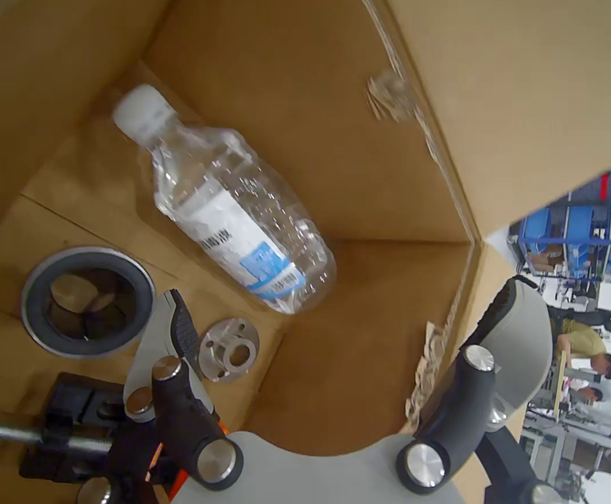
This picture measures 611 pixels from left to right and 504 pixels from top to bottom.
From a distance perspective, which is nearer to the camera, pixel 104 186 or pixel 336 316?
pixel 104 186

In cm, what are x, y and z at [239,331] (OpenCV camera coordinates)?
(-5.9, 7.3, 24.4)

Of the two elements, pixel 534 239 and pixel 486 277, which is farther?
pixel 534 239

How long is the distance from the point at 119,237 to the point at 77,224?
0.081 ft

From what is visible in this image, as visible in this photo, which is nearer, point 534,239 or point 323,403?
point 323,403

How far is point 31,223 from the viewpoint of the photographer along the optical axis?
166mm

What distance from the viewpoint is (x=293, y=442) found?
210 mm

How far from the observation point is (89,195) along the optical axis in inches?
7.26

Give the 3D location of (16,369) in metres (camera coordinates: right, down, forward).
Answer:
(-0.172, 0.069, 0.163)

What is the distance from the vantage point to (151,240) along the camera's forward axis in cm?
21.0

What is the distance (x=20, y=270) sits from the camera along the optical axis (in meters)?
0.16

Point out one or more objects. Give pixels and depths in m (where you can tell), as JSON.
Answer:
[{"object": "clear water bottle", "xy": [238, 228]}, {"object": "black clamp", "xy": [68, 421], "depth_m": 0.163}, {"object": "metal flange", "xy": [228, 350], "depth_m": 0.235}, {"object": "dark ring", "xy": [87, 308]}]

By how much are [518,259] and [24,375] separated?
4253 mm

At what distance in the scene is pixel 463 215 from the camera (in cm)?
19.6

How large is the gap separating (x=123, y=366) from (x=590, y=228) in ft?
12.61

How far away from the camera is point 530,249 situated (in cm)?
305.6

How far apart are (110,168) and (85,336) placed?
4.40 inches

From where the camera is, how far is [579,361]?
2.30 m
